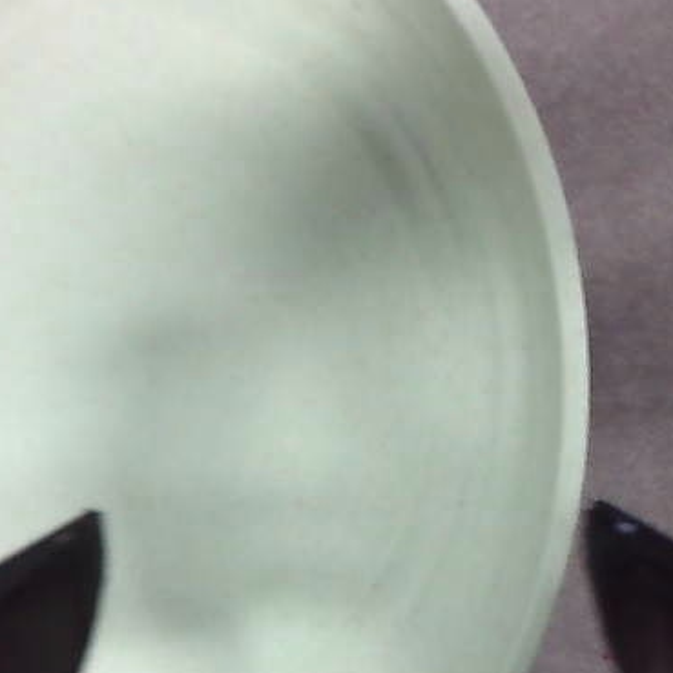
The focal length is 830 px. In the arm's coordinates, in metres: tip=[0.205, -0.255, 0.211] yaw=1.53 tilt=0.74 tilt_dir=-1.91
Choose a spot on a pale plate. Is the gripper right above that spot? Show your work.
Pale plate: pixel (179, 241)
Spot straight below the gripper: (474, 480)
Error right in the picture: about -0.069 m
Error up in the picture: about 0.046 m
Picture right, in the arm's axes = (cos(yaw), sin(yaw)) = (cos(1.53), sin(1.53)) = (0.041, 0.999)
Picture up, in the arm's axes = (-sin(yaw), cos(yaw)) = (-0.999, 0.041)
Move = error right * picture right + error up * picture up = -0.069 * (0.041, 0.999) + 0.046 * (-0.999, 0.041) = (-0.049, -0.067) m
Target = tip + move = (0.205, -0.255) + (-0.049, -0.067) = (0.156, -0.322) m
Length of the move = sqrt((-0.049)^2 + (-0.067)^2) = 0.083 m
Lined up (within 0.02 m)? 0.083 >= 0.02, so no
